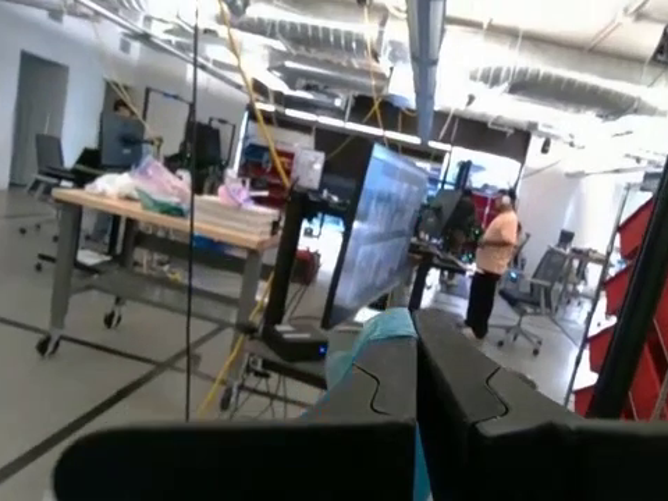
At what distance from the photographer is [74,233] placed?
2818mm

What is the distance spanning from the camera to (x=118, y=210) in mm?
2533

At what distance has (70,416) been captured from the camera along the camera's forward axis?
2.29m

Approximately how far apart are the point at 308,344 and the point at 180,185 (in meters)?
1.96

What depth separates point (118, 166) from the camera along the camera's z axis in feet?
12.00

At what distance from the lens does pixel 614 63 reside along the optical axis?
3664mm

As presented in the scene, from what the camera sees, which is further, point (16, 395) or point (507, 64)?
point (507, 64)

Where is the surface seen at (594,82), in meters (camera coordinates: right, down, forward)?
(2.268, -1.461, 3.703)

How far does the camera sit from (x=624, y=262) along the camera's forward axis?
2.24 metres

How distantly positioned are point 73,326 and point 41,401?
92.0 centimetres

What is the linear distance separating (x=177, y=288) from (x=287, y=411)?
118.4cm

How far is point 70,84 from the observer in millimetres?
5433

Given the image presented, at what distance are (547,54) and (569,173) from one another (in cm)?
138.5

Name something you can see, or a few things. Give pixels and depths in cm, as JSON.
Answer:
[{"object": "person", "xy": [493, 265], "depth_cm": 379.4}]

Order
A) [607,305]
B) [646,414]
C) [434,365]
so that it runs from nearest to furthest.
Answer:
[434,365]
[646,414]
[607,305]

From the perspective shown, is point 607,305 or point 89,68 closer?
point 607,305

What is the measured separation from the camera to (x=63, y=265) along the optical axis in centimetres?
280.7

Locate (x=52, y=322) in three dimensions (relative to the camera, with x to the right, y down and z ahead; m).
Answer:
(-1.662, 0.427, 2.824)
